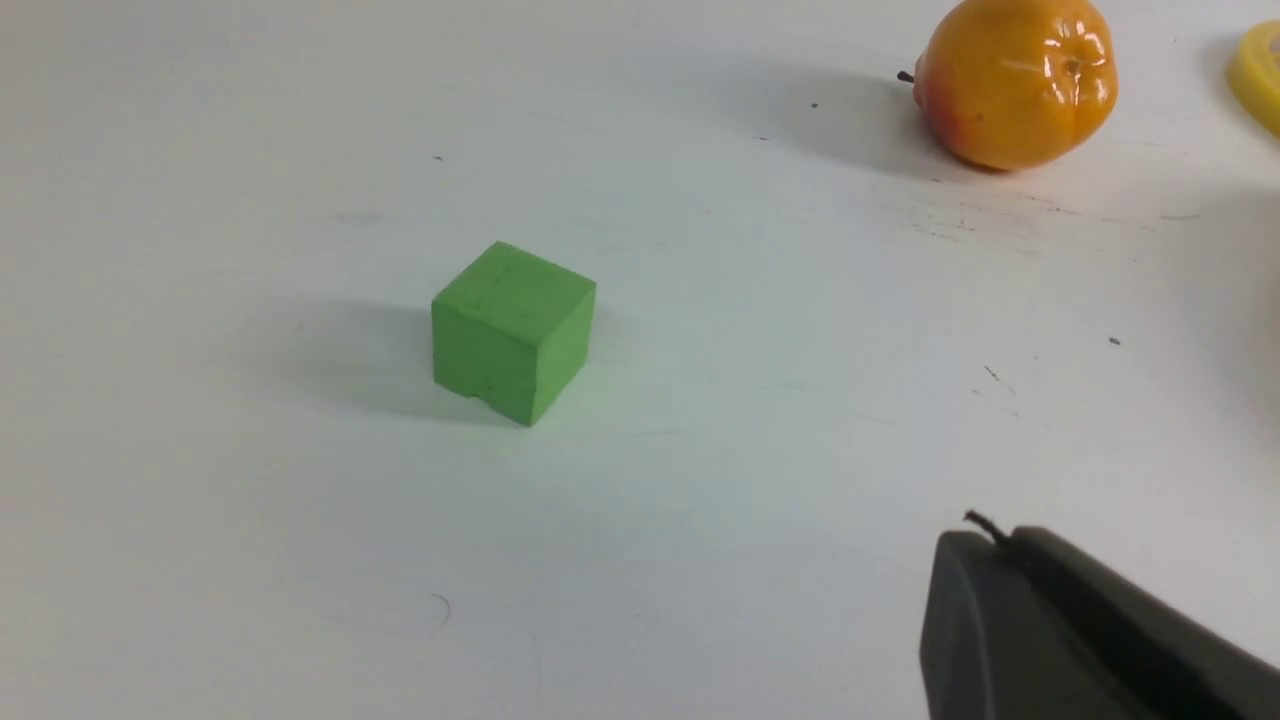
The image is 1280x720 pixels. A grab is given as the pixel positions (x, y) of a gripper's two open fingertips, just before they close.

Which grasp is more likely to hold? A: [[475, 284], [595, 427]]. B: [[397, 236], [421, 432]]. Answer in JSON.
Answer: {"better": "A", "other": "slips"}

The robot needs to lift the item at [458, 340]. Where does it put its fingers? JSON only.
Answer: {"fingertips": [[418, 297], [629, 411]]}

